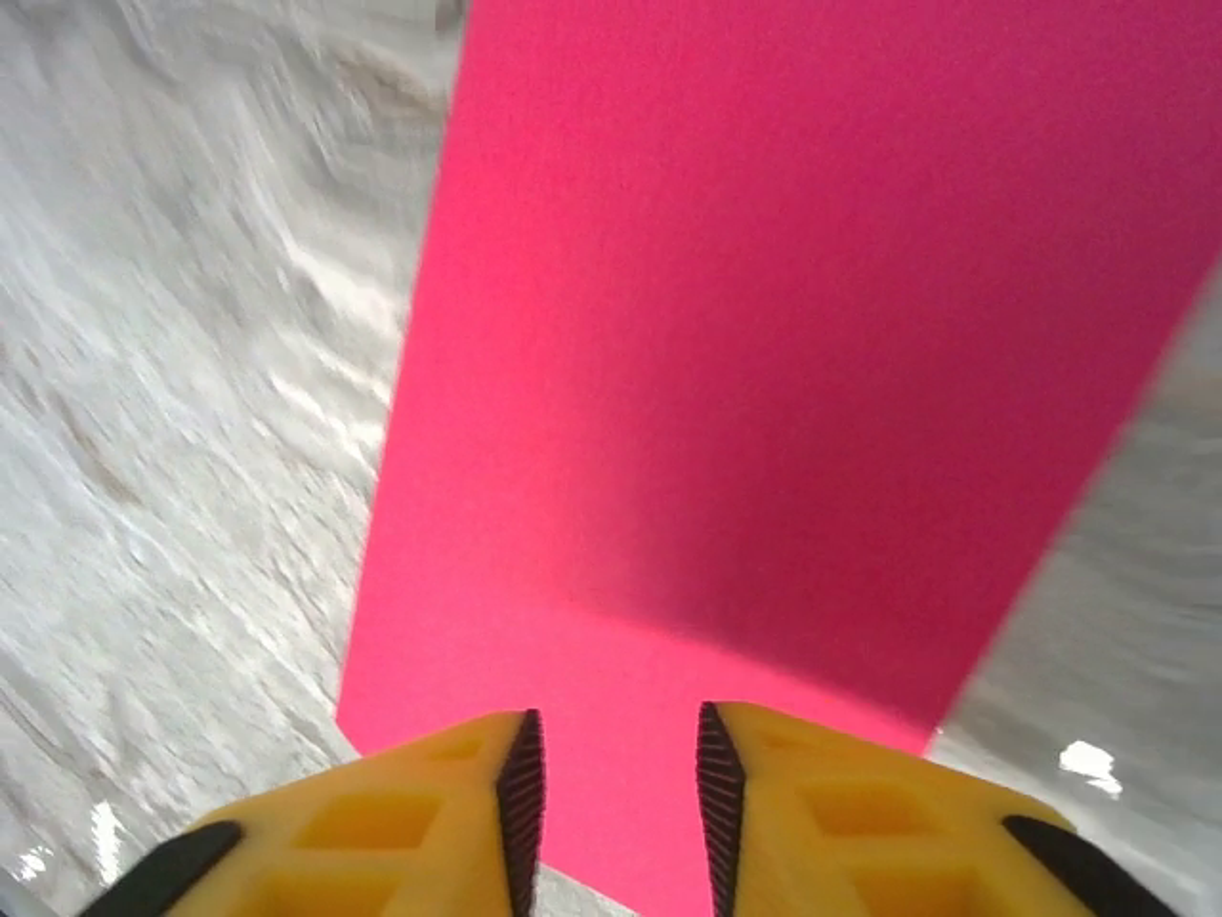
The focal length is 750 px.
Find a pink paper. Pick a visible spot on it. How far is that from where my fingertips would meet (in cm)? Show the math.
Where the fingertips would meet: at (622, 741), depth: about 9.3 cm
Pink paper: at (764, 384), depth: about 9.9 cm
Forward = object depth - fingertip depth = 9.9 - 9.3 = 0.6 cm
Right of the fingertips: about 1.9 cm
Down from the fingertips: about -4.5 cm
Straight-line distance = sqrt(forward^2 + right^2 + down^2) = sqrt(0.6^2 + 1.9^2 + (-4.5)^2) = 4.9 cm
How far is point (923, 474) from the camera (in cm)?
9.3
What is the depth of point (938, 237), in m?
0.086
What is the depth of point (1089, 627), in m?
0.088
